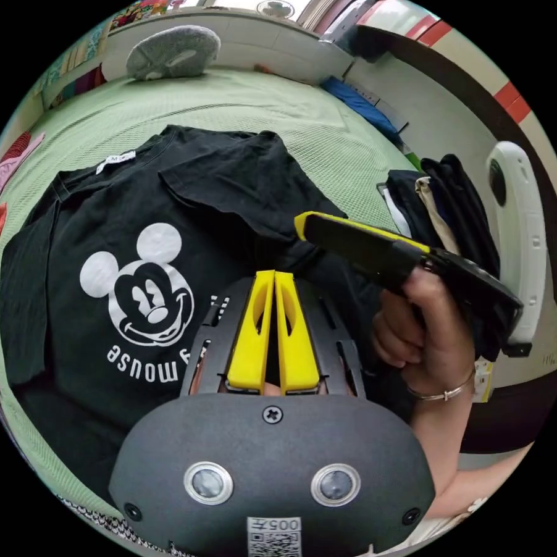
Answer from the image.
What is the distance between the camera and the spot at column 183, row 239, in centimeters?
around 15.8 cm
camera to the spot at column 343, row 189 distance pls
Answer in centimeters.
around 28.3 cm
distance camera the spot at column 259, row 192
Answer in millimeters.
around 200 mm
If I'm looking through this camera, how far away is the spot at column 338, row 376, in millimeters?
around 63 mm
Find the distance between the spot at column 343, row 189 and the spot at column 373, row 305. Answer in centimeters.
around 21.3 cm
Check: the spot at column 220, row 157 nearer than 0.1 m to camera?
no
